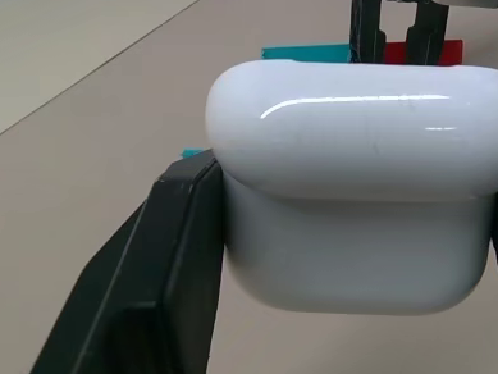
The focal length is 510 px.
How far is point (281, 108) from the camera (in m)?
0.07
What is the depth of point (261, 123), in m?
0.07
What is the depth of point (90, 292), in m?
0.06
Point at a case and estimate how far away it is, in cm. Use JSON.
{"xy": [371, 182], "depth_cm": 7.6}
